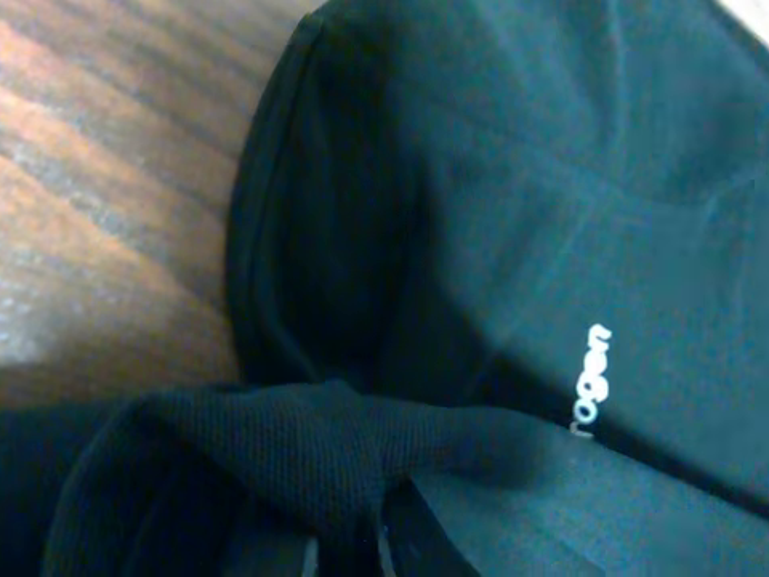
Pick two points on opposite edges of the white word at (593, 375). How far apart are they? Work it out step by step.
True size ≈ 3.8 cm
Opposite edges: (586, 436), (599, 325)
Size in the image = √((599 − 586)² + (436 − 325)²) = 112 px
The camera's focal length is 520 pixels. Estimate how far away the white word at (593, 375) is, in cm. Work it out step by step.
Distance from the camera = focal length × true size / size in the image = 520 × 3.8 / 112 = 17.6 cm
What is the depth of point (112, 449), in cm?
9.6
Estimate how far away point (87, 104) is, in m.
0.12
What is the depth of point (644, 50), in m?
0.20
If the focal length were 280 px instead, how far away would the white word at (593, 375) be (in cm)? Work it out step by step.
Distance from the camera = focal length × true size / size in the image = 280 × 3.8 / 112 = 9.5 cm
